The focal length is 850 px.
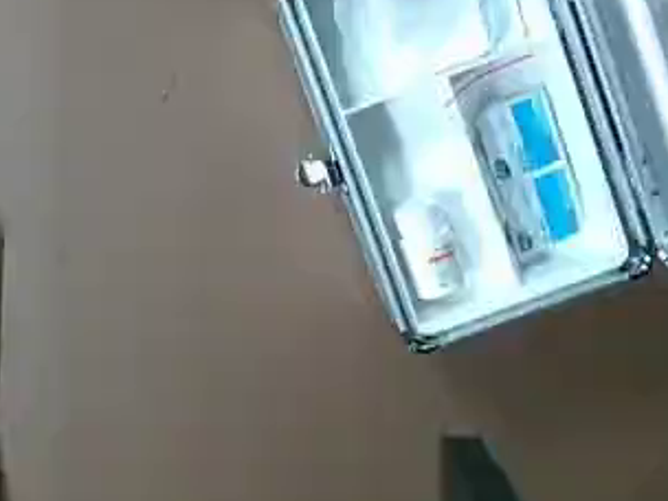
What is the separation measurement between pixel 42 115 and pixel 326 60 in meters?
0.222

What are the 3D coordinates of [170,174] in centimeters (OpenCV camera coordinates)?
(-12.1, -5.6, 61.7)

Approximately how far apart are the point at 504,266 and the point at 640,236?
86 mm

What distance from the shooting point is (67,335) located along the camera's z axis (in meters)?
0.634

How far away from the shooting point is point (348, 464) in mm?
676

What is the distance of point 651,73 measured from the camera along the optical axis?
51.0 centimetres

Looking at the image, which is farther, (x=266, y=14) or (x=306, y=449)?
(x=306, y=449)

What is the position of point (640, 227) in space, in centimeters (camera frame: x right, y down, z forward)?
(19.0, -1.6, 55.5)

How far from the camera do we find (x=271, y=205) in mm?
629

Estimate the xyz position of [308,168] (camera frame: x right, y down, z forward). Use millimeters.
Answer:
(-18, -57, 580)

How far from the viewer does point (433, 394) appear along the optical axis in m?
0.671

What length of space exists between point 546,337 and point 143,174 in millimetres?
324

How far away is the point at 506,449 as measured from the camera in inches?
26.99

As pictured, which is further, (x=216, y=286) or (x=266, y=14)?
(x=216, y=286)

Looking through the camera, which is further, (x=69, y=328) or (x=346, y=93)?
(x=69, y=328)

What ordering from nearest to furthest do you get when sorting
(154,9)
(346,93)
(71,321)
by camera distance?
(346,93) < (154,9) < (71,321)

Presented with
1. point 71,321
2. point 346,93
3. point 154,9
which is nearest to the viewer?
point 346,93

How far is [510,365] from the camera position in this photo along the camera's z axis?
0.672 meters

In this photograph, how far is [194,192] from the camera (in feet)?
2.039

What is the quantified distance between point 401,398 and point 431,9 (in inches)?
11.76

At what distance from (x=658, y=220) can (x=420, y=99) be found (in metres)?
0.163

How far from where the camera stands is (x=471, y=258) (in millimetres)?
558

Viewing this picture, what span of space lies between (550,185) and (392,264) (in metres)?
0.114
